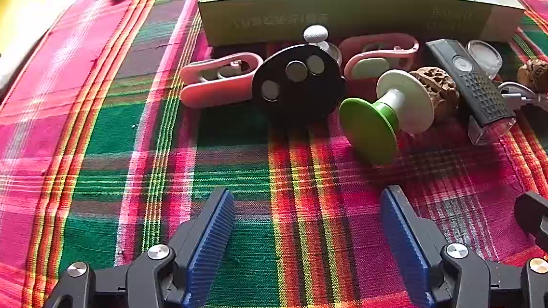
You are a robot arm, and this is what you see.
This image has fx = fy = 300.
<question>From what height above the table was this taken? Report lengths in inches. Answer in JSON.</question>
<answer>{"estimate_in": 4.7}</answer>
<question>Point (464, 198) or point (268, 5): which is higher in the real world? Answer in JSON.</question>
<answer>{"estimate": "point (268, 5)"}</answer>
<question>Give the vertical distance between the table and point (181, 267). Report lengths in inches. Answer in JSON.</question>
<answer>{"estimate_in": 1.7}</answer>
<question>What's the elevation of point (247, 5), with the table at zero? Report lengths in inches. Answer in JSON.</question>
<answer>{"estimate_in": 1.3}</answer>
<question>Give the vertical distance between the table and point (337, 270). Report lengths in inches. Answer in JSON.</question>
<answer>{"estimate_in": 0.0}</answer>
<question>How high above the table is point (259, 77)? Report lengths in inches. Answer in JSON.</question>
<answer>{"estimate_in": 0.8}</answer>
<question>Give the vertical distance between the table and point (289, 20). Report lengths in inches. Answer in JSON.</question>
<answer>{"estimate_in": 0.8}</answer>
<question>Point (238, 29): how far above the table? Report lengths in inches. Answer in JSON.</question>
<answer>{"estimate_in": 0.6}</answer>
